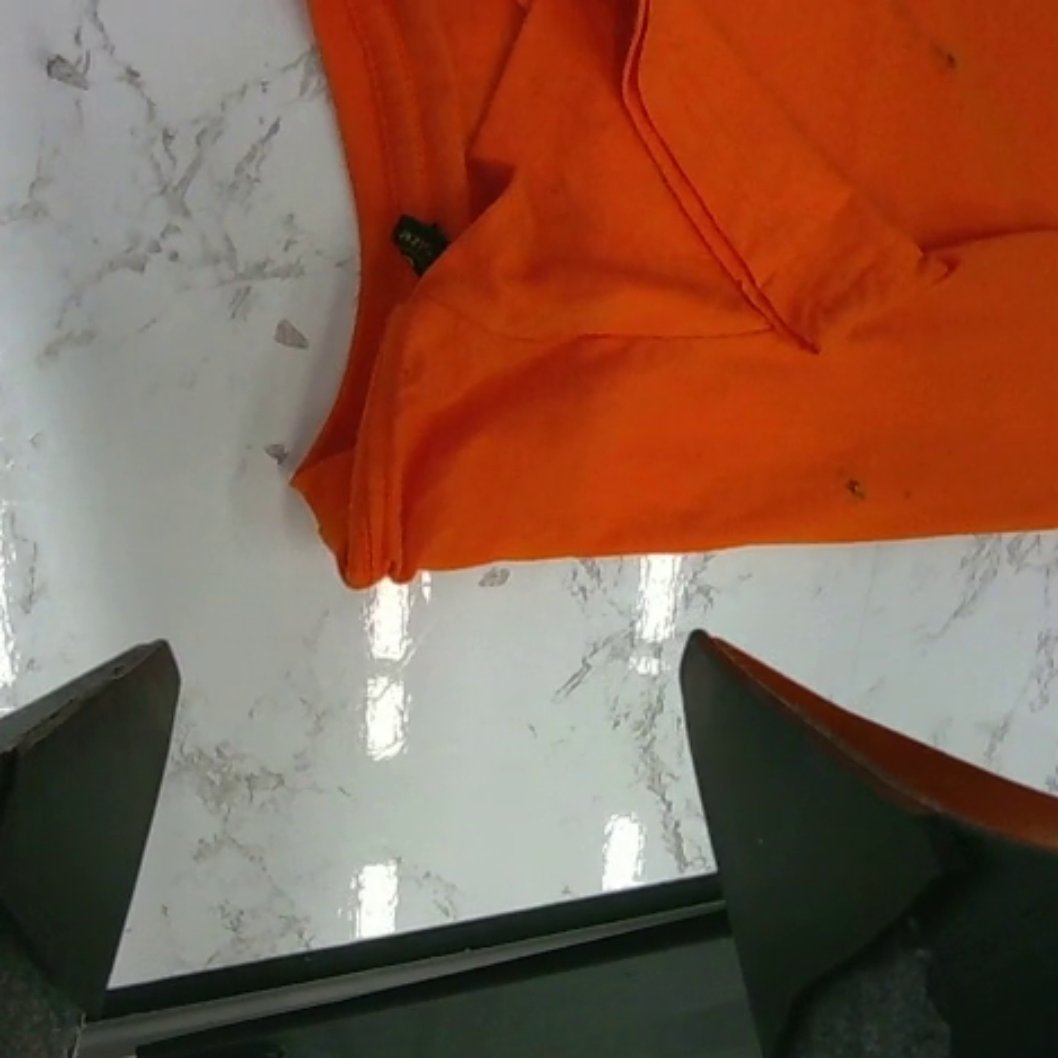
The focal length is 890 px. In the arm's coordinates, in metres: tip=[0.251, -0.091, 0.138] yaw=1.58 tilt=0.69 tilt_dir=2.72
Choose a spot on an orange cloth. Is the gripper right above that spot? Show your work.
Orange cloth: at (790, 271)
Spot straight below the gripper: (290, 502)
Offset right in the image ≈ 0.172 m
Offset up in the image ≈ 0.068 m
Image right, in the arm's axes = (cos(yaw), sin(yaw)) = (cos(1.58), sin(1.58)) = (-0.009, 1.000)
Image up, in the arm's axes = (-sin(yaw), cos(yaw)) = (-1.000, -0.009)
Move = offset right * image right + offset up * image up = 0.172 * (-0.009, 1.000) + 0.068 * (-1.000, -0.009) = (-0.070, 0.171) m
Goal = tip + move = (0.251, -0.091) + (-0.070, 0.171) = (0.181, 0.080) m
Distance to move = sqrt((-0.070)^2 + 0.171^2) = 0.185 m
Lined up (within 0.02 m)? 0.185 >= 0.02, so no
